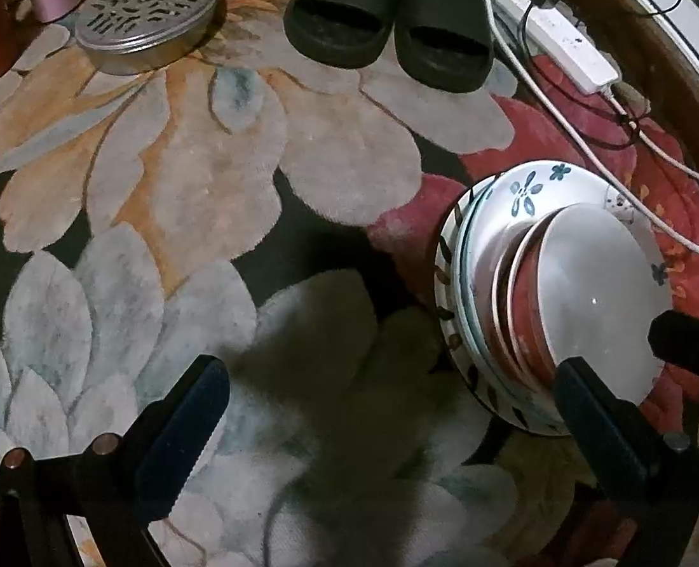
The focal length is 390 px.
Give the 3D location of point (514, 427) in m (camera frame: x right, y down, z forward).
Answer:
(0.111, 0.103, 0.242)

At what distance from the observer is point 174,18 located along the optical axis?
24.0cm

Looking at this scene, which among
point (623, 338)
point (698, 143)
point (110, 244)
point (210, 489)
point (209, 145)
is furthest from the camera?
point (698, 143)

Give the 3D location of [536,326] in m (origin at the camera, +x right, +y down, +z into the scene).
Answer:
(0.079, 0.020, 0.154)

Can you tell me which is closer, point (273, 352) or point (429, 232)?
point (273, 352)

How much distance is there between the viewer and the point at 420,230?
0.890ft

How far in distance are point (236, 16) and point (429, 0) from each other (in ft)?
0.607

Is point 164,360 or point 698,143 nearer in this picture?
point 164,360

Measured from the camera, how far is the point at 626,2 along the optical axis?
14.64 inches

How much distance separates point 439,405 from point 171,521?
0.187 meters

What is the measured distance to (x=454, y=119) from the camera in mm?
308

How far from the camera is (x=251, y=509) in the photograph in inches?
7.89

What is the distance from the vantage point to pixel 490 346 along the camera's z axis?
193 millimetres

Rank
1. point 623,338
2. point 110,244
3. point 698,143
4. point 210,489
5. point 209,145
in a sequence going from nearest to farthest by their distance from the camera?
point 623,338
point 210,489
point 110,244
point 209,145
point 698,143

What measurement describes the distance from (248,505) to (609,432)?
0.201 meters

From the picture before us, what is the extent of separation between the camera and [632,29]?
38.8cm

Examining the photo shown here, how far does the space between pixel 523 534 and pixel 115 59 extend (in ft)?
1.550

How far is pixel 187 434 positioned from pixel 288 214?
185mm

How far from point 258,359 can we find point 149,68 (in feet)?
0.823

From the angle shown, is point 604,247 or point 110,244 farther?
point 110,244

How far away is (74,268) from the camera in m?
0.215

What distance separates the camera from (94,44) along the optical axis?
0.222m

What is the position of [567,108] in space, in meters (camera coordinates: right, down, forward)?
(0.237, -0.191, 0.352)
